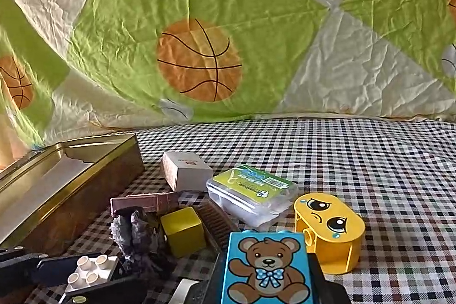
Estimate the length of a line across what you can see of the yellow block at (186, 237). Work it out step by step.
Real size ≈ 3.6 cm
Opposite edges: (177, 210), (192, 253)
Size in pixels = √((192 − 177)² + (253 − 210)²) = 46 px
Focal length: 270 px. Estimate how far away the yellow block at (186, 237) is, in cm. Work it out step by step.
Depth = focal length × real size ÷ size in pixels = 270 × 3.6 ÷ 46 = 21.1 cm
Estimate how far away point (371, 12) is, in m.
0.356
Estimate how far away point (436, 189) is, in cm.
25.7
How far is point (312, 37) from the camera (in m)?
0.390
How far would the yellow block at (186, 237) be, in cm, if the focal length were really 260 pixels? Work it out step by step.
Depth = focal length × real size ÷ size in pixels = 260 × 3.6 ÷ 46 = 20.3 cm
